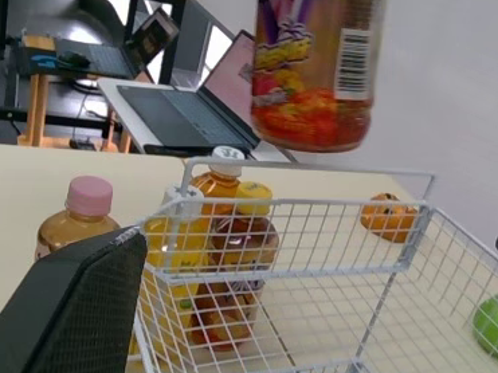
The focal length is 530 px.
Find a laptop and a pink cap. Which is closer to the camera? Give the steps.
Laptop: at (206, 118), depth ≈ 129.2 cm
Pink cap: at (89, 197), depth ≈ 36.4 cm
Comparison: 36.4 < 129.2
Answer: pink cap
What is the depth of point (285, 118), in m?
0.227
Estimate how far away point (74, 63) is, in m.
1.643
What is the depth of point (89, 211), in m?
0.365
